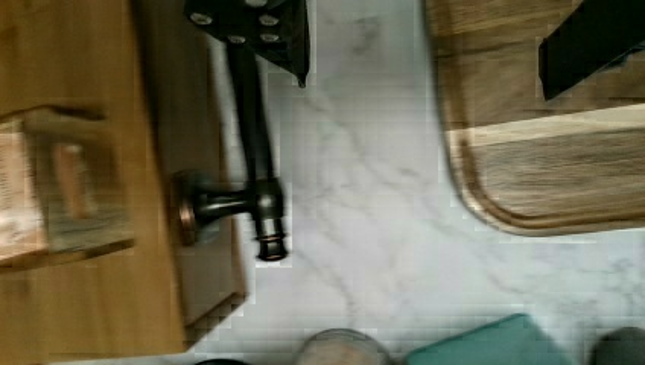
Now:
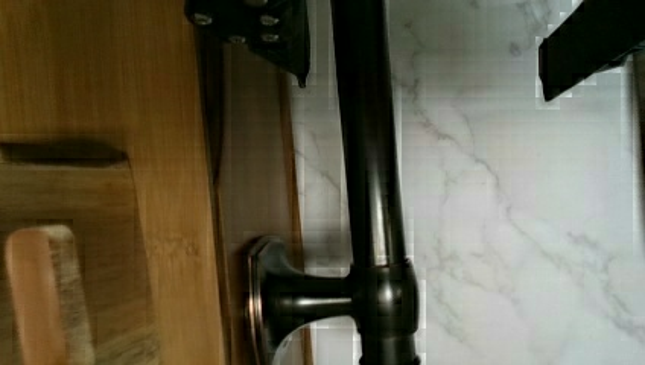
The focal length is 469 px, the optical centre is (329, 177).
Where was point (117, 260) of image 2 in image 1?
[104, 168]
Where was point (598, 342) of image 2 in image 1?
[422, 238]
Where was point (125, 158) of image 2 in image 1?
[104, 118]
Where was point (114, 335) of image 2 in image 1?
[105, 203]
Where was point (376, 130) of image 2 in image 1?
[253, 101]
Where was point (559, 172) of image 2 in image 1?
[391, 129]
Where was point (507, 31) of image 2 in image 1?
[354, 39]
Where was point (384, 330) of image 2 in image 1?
[263, 216]
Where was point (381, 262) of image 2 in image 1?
[261, 177]
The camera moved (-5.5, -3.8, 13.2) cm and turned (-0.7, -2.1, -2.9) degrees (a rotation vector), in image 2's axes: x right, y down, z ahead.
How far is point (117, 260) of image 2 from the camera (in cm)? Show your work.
In image 1: (104, 168)
Lens distortion: small
Corrected for the turn = (104, 168) rotated by (0.7, 2.1, 2.9) degrees = (126, 152)
Parallax in y = 152 - 260 = -108 px
Pixels from centre = 152 - 177 = -25 px
Depth = (focal length * move down - pixels from centre * move ahead) / parallax = (469 * (-3.8) - (-25) * 13.2) / (-108) = (-1782.2 - (-330)) / (-108) = -1452.2 / (-108) = 13.4 cm
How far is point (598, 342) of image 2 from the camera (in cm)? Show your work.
In image 1: (422, 238)
Lens distortion: small
Corrected for the turn = (422, 238) rotated by (0.7, 2.1, 2.9) degrees = (437, 238)
Parallax in x = 437 - 598 = -161 px
Pixels from centre = 437 - 329 = 108 px
Depth = (focal length * move right - pixels from centre * move ahead) / parallax = (469 * (-5.5) - 108 * 13.2) / (-161) = (-2579.5 - 1425.6) / (-161) = -4005.1 / (-161) = 24.9 cm
